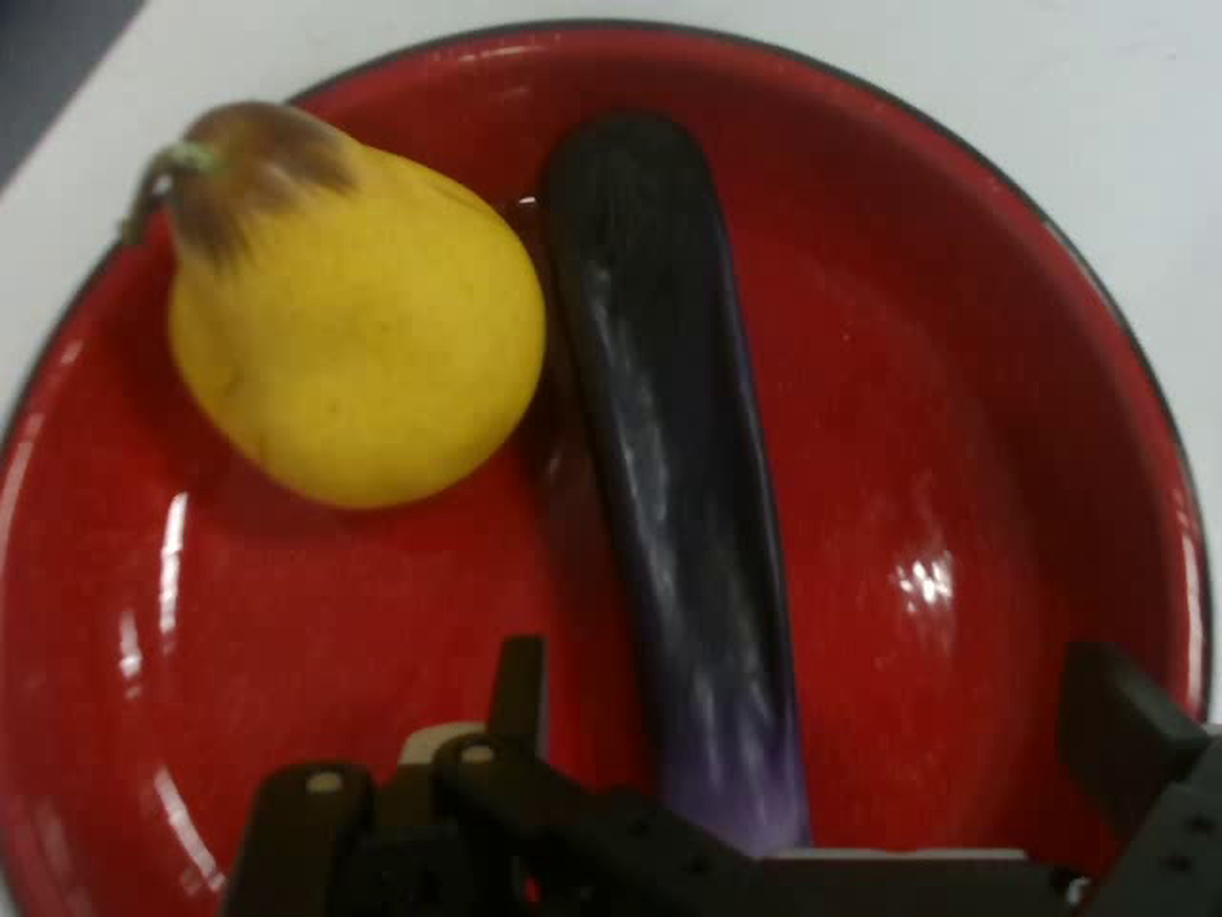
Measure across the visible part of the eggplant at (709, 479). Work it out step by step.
True size: about 3.4 cm
Opposite edges: (603, 498), (767, 470)
Size in the image = sqrt((767 - 603)^2 + (498 - 470)^2) = 166 px
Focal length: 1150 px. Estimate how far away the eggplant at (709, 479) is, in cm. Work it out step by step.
Depth = focal length * true size / size in the image = 1150 * 3.4 / 166 = 23.6 cm
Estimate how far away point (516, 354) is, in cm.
23.3
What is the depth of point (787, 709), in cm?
22.8
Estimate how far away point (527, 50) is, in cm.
25.9
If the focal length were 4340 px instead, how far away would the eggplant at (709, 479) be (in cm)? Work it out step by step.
Depth = focal length * true size / size in the image = 4340 * 3.4 / 166 = 88.9 cm
